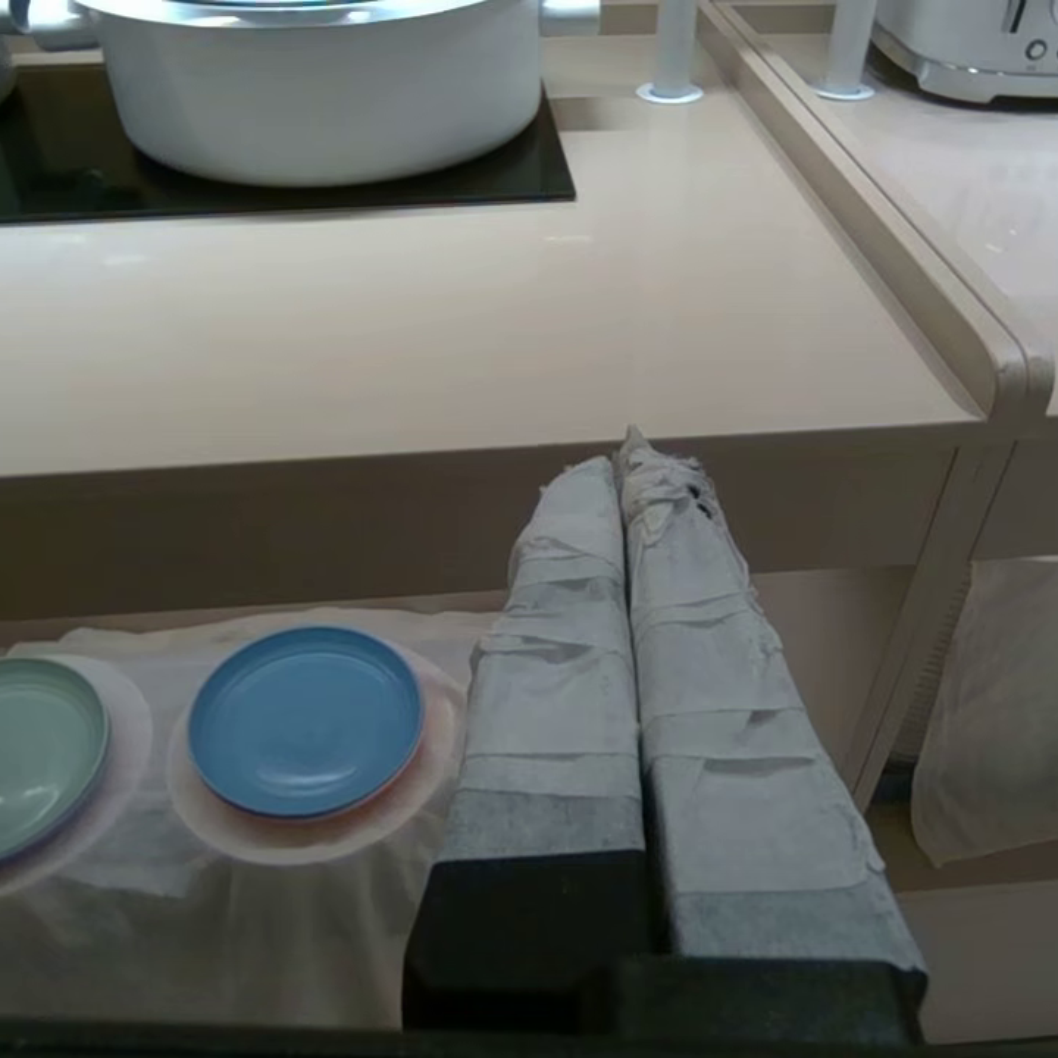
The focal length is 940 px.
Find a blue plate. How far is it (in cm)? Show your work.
Location: (306, 710)
Endpoints: (188, 722), (420, 722)
Span in pixels = 420 - 188 = 232 px
Physical span ~ 19.3 cm
Distance from the camera = focal length * physical span / span in pixels = 940 * 19.3 / 232 = 78.2 cm
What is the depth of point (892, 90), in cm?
80.2
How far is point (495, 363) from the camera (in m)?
0.474
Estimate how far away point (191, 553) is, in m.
0.448
